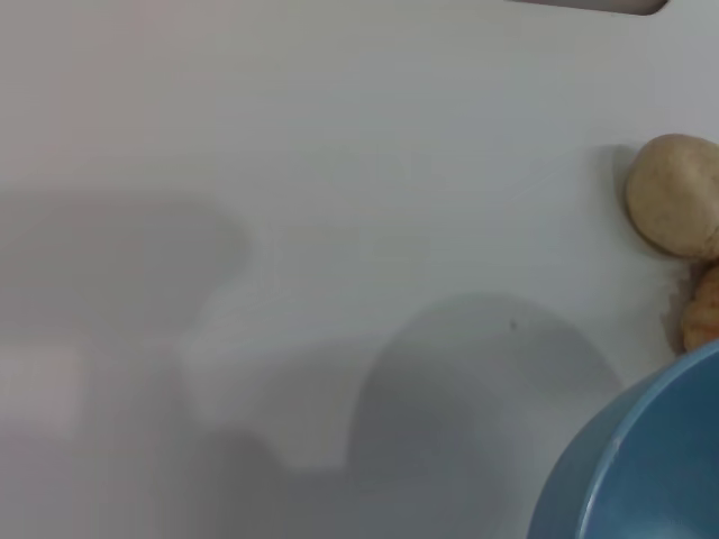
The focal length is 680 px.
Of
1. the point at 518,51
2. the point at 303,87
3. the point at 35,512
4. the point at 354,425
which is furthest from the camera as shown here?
the point at 518,51

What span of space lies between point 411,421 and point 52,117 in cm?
17.7

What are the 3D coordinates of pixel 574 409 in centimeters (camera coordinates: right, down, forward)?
(9.7, 6.0, 30.1)

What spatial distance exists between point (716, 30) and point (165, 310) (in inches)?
16.70

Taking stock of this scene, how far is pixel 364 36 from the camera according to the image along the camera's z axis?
33.4 centimetres

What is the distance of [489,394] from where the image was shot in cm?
28.6

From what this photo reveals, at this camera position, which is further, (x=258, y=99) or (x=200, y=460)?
(x=258, y=99)

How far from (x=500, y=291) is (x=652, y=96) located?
18.8cm

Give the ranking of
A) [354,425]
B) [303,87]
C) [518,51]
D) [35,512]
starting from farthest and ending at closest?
[518,51], [303,87], [354,425], [35,512]

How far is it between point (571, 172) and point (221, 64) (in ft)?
0.606

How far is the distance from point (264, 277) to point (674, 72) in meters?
0.313

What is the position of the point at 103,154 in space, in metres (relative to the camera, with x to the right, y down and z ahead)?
(-0.092, -0.044, 0.257)

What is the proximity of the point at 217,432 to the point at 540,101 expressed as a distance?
24.6cm

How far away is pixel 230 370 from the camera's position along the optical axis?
246 millimetres

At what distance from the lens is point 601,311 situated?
12.98 inches

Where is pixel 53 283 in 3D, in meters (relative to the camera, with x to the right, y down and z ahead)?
(-0.101, 0.004, 0.233)

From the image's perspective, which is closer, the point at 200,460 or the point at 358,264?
the point at 200,460

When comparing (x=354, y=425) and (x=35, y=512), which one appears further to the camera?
(x=354, y=425)

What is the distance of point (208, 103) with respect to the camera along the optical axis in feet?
0.931

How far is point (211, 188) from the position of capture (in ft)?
0.886

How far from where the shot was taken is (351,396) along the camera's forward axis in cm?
26.1

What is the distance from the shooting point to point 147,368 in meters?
0.235

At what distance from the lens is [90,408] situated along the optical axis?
22.3cm
